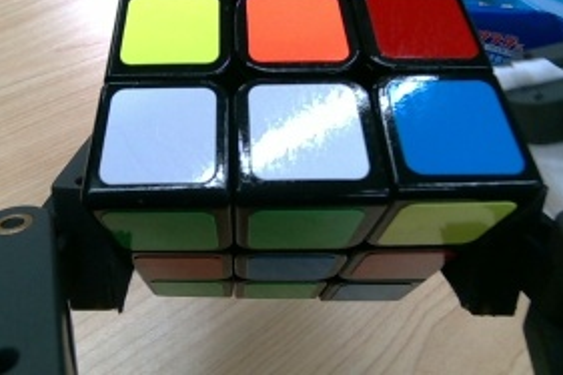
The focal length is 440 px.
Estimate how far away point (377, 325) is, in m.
0.15
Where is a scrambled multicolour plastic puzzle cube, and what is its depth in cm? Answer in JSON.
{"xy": [309, 157], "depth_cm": 6.2}
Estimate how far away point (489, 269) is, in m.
0.08
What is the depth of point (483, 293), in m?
0.08
